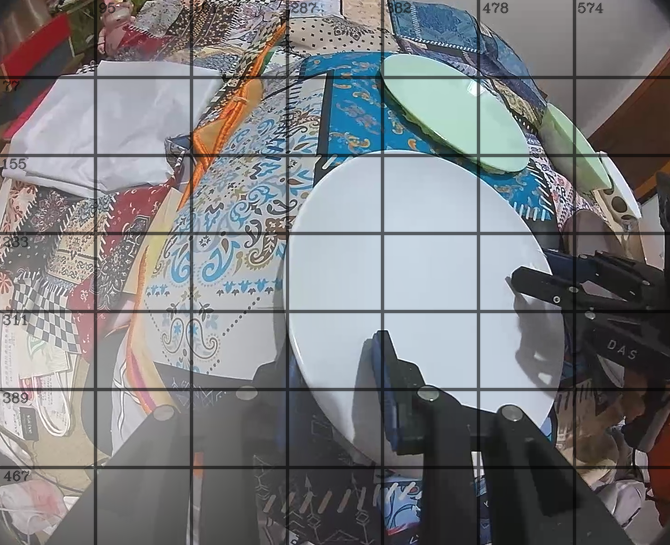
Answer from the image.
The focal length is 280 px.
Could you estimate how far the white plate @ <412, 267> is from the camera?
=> about 14.8 centimeters
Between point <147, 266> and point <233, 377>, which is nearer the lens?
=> point <233, 377>
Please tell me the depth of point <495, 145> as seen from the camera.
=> about 23.4 centimeters
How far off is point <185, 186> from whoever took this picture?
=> about 25.2 centimeters
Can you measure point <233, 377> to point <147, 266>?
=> about 11.9 centimeters
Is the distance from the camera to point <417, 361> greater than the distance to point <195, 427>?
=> yep
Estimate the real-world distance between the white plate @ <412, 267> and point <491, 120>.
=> about 24.9 centimeters
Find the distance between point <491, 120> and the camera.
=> about 25.6 centimeters
